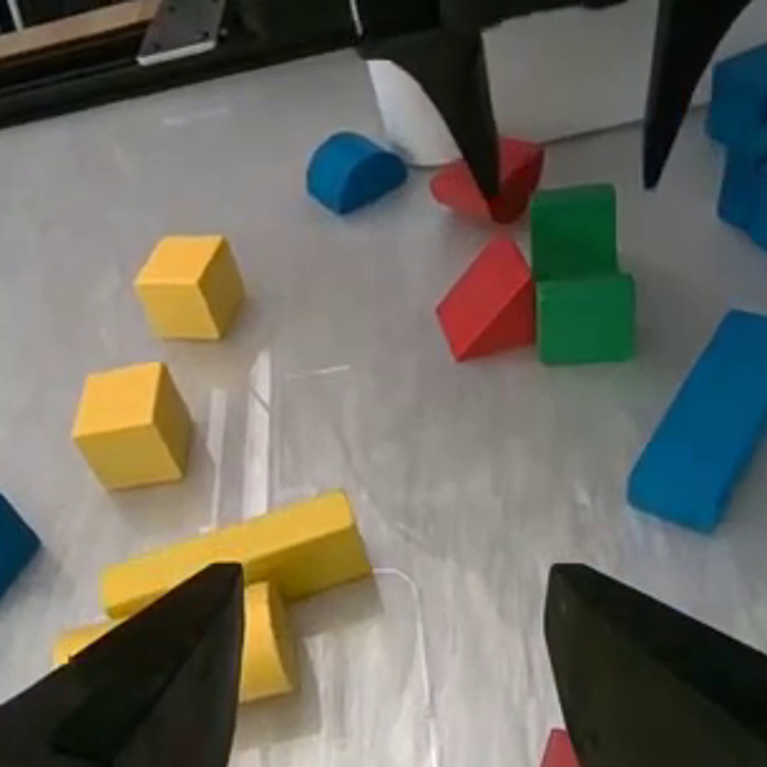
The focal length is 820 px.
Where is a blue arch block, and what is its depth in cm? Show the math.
Location: (353, 174)
Endpoints: (322, 204), (379, 147)
Span in the image = √((379 - 322)² + (204 - 147)²) = 81 px
True span ≈ 3.5 cm
Distance = focal length · true span / span in the image = 820 · 3.5 / 81 = 35.4 cm
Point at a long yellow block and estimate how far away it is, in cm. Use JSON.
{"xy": [297, 549], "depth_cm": 22.9}
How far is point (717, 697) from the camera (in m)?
0.07
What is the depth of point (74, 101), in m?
0.51
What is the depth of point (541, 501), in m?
0.25
